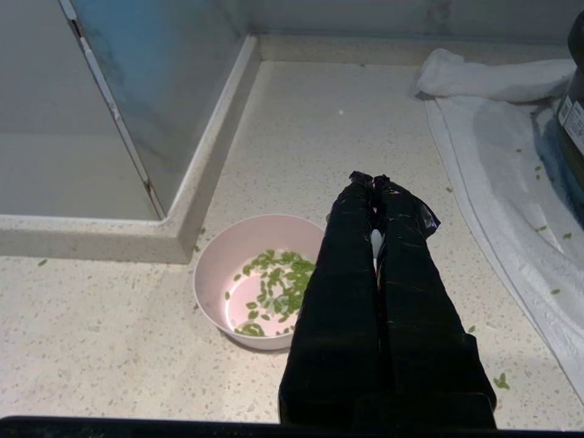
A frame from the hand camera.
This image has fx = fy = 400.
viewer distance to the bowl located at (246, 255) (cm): 37
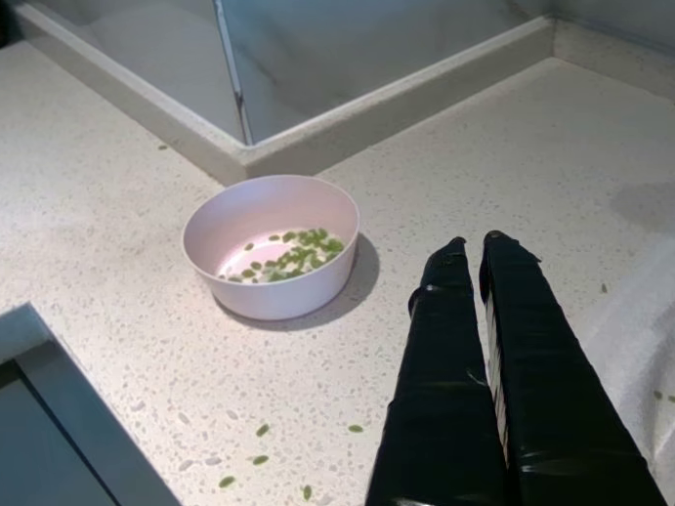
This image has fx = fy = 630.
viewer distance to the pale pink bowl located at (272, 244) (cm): 49
